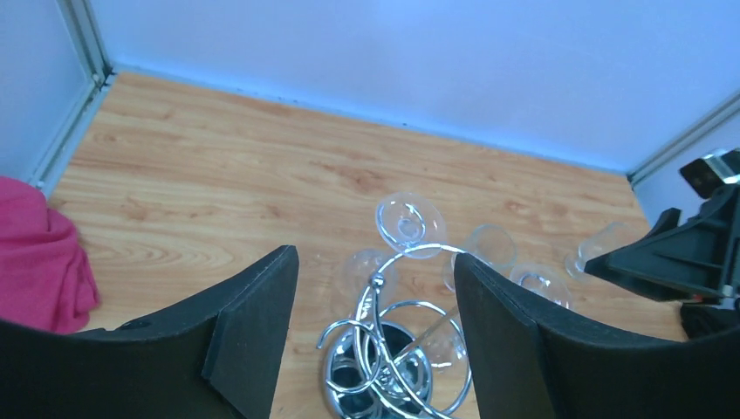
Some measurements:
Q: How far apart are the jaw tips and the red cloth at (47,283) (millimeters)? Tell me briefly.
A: About 443 mm from the red cloth.
